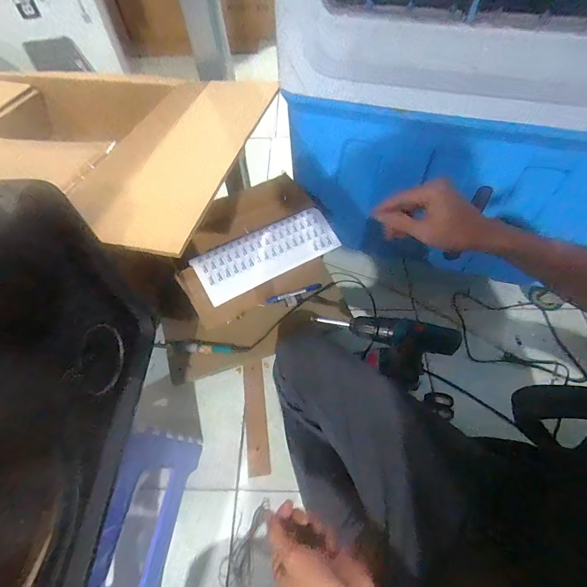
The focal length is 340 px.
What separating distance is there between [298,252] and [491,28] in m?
0.40

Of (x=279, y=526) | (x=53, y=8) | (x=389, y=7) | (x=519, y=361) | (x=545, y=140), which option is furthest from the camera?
(x=53, y=8)

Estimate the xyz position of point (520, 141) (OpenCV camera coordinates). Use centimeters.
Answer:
(33.5, -22.4, 50.2)

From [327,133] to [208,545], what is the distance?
2.439 ft

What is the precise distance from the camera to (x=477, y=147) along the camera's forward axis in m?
0.52

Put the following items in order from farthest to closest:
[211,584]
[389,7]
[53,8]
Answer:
[53,8], [211,584], [389,7]

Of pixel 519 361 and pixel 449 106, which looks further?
pixel 519 361

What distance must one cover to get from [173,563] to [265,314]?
472 mm

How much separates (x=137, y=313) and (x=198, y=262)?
0.562 ft

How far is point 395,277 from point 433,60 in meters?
0.52

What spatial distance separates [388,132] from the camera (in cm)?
54.7

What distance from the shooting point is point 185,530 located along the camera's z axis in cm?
60.4

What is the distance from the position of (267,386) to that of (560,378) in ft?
2.05

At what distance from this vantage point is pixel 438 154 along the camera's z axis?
21.68 inches

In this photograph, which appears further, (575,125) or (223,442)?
(223,442)

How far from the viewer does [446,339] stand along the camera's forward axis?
57.3 cm

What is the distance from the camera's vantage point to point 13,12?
111.0 centimetres

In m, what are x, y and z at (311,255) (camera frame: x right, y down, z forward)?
(0.032, -0.070, 0.624)

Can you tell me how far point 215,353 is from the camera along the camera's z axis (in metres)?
0.69

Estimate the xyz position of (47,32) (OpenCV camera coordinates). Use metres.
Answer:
(-0.856, -0.908, 1.183)

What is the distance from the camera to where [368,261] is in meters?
0.88

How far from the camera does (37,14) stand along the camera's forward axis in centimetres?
113.6

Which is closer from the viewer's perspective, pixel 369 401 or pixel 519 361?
pixel 369 401
